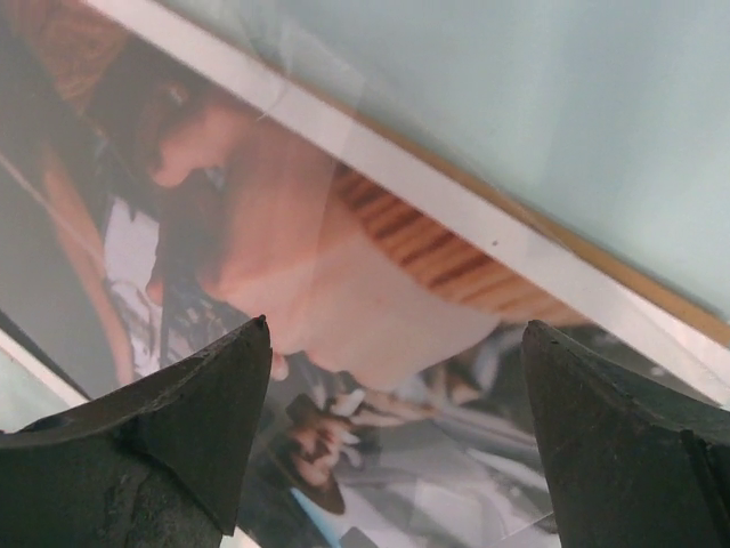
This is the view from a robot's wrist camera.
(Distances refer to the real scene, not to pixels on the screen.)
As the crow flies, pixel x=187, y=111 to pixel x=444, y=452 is 186 mm.
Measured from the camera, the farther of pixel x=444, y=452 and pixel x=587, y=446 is pixel x=444, y=452.
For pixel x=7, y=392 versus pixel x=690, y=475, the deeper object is pixel x=7, y=392.
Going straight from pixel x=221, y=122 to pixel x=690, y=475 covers 201 mm.
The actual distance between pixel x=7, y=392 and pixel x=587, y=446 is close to 487 mm.
